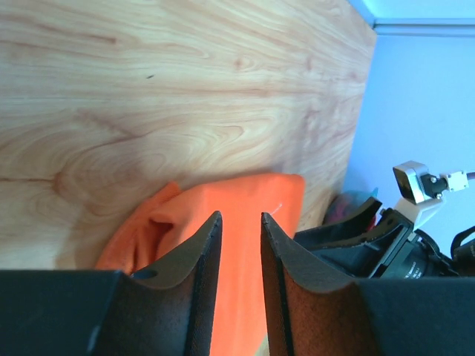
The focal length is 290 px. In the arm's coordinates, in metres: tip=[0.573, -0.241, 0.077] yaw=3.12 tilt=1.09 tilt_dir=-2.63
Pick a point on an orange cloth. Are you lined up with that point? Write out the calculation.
Orange cloth: pixel (172, 215)
Going straight down, the gripper lands at: (179, 200)
Error right in the picture: about -0.013 m
Error up in the picture: about -0.002 m
Picture right, in the arm's axes = (cos(yaw), sin(yaw)) = (cos(3.12), sin(3.12)) = (-1.000, 0.022)
Picture up, in the arm's axes = (-sin(yaw), cos(yaw)) = (-0.022, -1.000)
Move = error right * picture right + error up * picture up = -0.013 * (-1.000, 0.022) + (-0.002) * (-0.022, -1.000) = (0.013, 0.002) m
Target = tip + move = (0.573, -0.241) + (0.013, 0.002) = (0.586, -0.239) m
Distance to move = sqrt(0.013^2 + 0.002^2) = 0.013 m
Lined up (within 0.02 m)? 0.013 < 0.02, so yes
